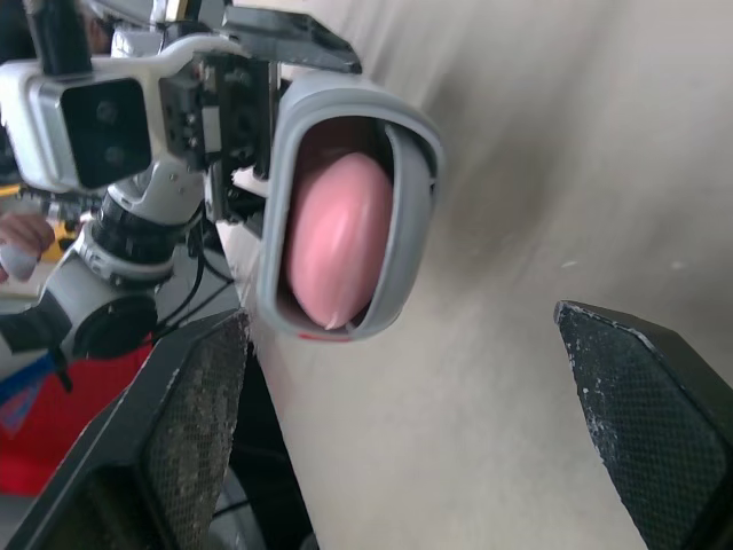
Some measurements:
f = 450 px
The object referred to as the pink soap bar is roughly 42 millimeters long.
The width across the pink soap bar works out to 24 millimeters.
